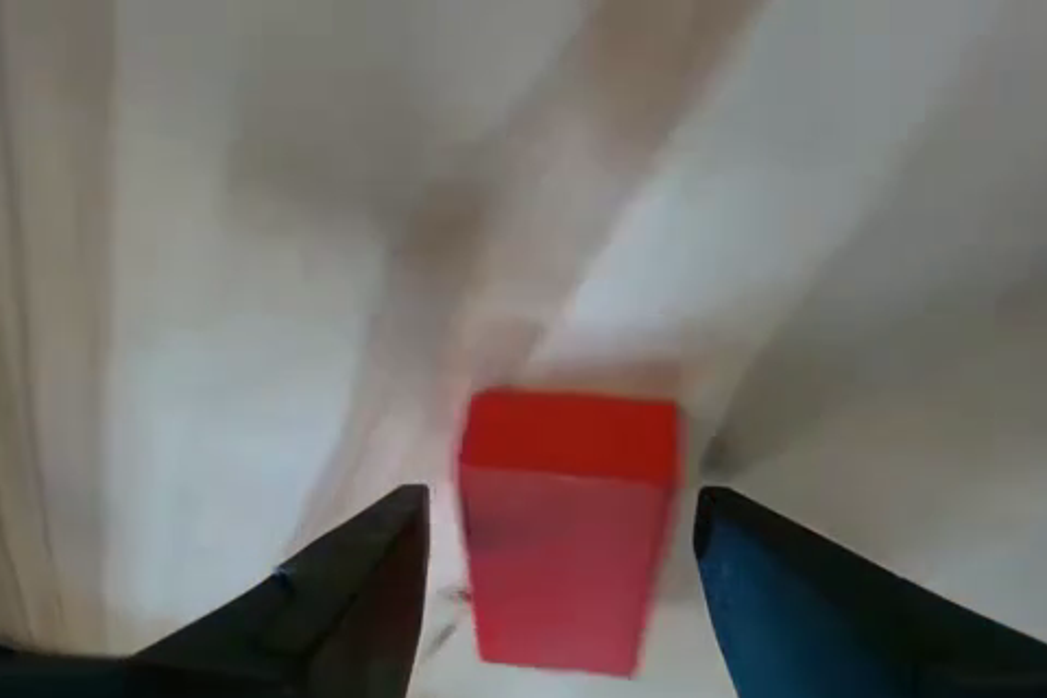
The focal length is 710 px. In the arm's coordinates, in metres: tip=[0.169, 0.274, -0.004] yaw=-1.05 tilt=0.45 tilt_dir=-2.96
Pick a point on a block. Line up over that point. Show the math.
Block: at (559, 524)
Where the gripper would land: (576, 522)
Offset right in the picture ≈ -0.002 m
Offset up in the picture ≈ 0.006 m
Picture right, in the arm's axes = (cos(yaw), sin(yaw)) = (cos(-1.05), sin(-1.05)) = (0.498, -0.867)
Picture up, in the arm's axes = (-sin(yaw), cos(yaw)) = (0.867, 0.498)
Move = offset right × picture right + offset up × picture up = -0.002 × (0.498, -0.867) + 0.006 × (0.867, 0.498) = (0.004, 0.005) m
New position = tip + move = (0.169, 0.274) + (0.004, 0.005) = (0.173, 0.279) m
Distance to move = √(0.004² + 0.005²) = 0.006 m
Already lined up (within 0.02 m)? 0.006 < 0.02, so yes
